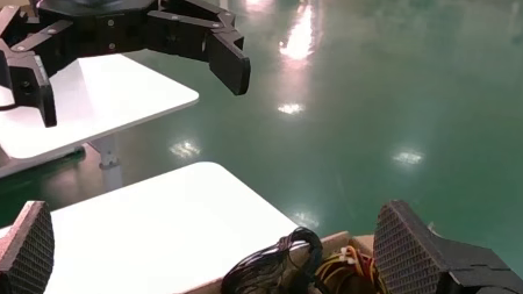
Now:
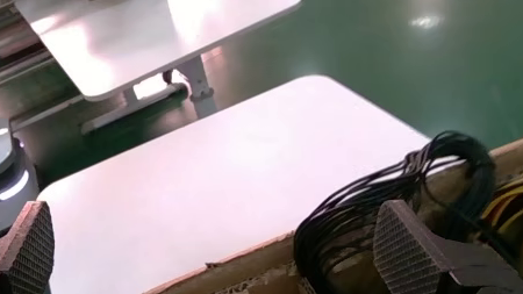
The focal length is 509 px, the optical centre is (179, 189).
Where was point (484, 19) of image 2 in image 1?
[333, 119]
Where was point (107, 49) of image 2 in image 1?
[29, 116]
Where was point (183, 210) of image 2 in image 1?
[106, 264]
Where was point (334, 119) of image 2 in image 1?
[223, 199]
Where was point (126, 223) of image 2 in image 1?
[58, 272]
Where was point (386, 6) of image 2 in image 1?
[259, 97]
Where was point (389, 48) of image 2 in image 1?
[260, 134]
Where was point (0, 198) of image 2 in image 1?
out of view
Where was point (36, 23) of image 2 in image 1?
out of view
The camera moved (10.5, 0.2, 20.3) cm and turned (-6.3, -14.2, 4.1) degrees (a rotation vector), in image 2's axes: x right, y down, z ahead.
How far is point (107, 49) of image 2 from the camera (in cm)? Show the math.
Same point in image 1: (29, 116)
Lens distortion: small
Without the rotation = (29, 116) rotated by (6.3, 14.2, -4.1) degrees = (151, 68)
Shift in x = 151 - 107 = 44 px
Pixels from centre = 151 - 179 = -28 px
Depth = (focal length * move right - pixels from centre * move ahead) / shift = (509 * 10.5 - (-28) * 20.3) / 44 = (5344.5 - (-568.4)) / 44 = 5912.9 / 44 = 134.4 cm
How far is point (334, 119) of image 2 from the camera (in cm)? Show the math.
Same point in image 1: (223, 199)
Lens distortion: small
Without the rotation = (223, 199) rotated by (6.3, 14.2, -4.1) degrees = (355, 134)
Shift in x = 355 - 334 = 21 px
Pixels from centre = 355 - 179 = 176 px
Depth = (focal length * move right - pixels from centre * move ahead) / shift = (509 * 10.5 - 176 * 20.3) / 21 = (5344.5 - 3572.8) / 21 = 1771.7 / 21 = 84.4 cm
